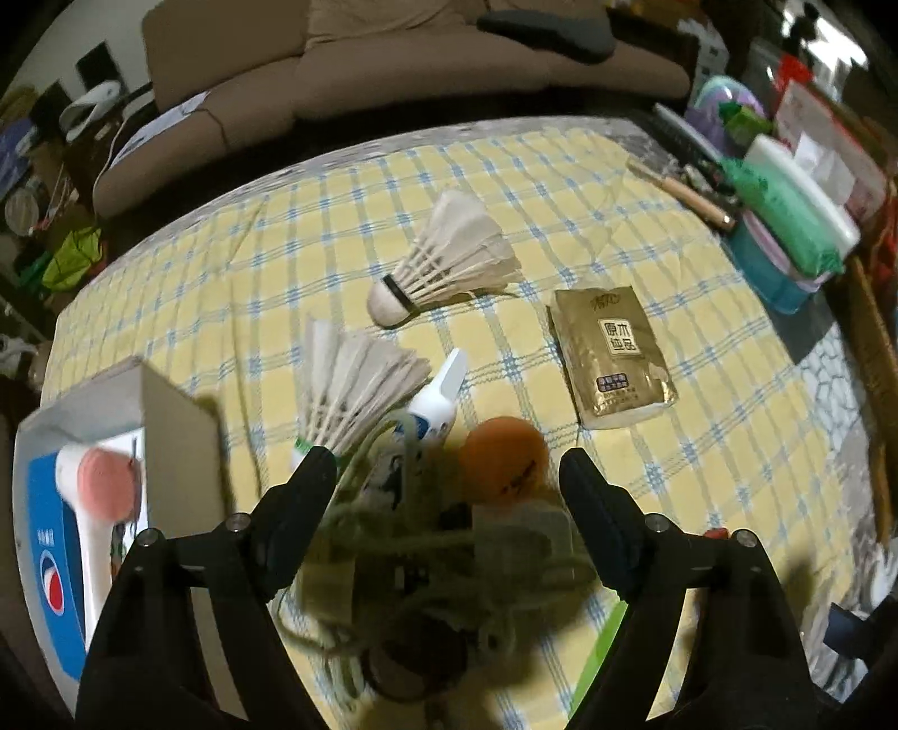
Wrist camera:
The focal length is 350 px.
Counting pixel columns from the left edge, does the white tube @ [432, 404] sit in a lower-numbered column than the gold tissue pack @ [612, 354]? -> Yes
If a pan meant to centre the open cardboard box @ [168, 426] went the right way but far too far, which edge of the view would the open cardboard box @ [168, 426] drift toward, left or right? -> Right
